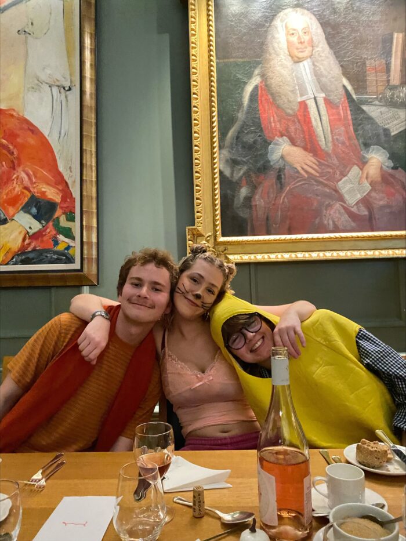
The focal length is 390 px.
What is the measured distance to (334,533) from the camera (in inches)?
20.9

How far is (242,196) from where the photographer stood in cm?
218

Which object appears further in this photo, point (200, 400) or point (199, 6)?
point (199, 6)

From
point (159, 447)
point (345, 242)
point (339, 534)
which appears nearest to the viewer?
point (339, 534)

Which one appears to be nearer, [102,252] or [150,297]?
[150,297]

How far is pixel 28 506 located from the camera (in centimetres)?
78

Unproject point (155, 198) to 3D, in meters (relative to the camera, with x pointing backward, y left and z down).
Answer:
(-2.27, 0.28, -0.41)

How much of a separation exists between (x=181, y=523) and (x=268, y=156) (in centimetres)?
187

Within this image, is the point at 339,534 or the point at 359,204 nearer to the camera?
the point at 339,534

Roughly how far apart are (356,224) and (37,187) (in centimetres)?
178

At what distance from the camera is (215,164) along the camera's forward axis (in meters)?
2.17

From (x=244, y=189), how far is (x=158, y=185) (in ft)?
1.64

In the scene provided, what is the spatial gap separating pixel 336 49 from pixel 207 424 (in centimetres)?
209

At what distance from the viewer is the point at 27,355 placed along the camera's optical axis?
1400mm

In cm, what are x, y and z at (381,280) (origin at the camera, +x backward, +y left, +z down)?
(-221, -100, 6)

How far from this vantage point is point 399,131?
86.4 inches

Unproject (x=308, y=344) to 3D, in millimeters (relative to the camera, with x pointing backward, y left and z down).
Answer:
(-1402, -375, 263)

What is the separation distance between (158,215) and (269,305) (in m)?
0.81

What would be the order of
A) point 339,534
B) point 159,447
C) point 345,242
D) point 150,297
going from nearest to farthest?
point 339,534
point 159,447
point 150,297
point 345,242

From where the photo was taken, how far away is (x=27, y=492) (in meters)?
0.83

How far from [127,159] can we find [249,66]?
86cm

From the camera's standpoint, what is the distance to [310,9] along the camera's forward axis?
2.22 m

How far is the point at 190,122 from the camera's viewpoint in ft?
7.48
